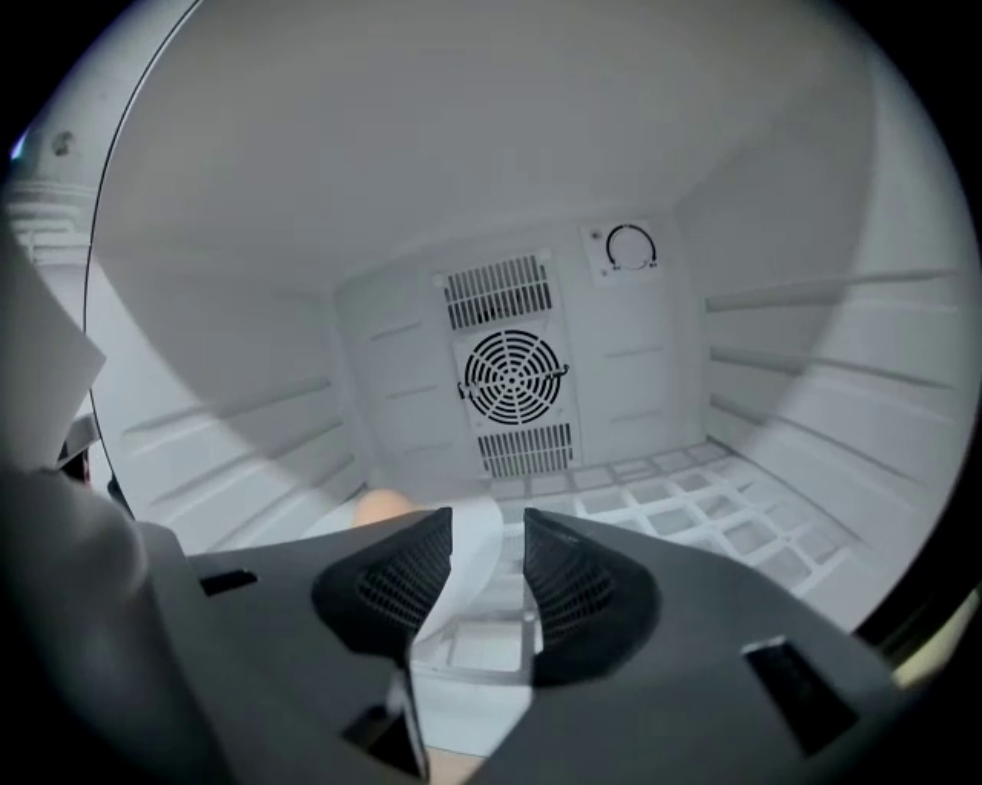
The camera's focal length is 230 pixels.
1. Can you estimate how wide the fan grille actually is? Reply in plain English.
Probably around 84 mm.
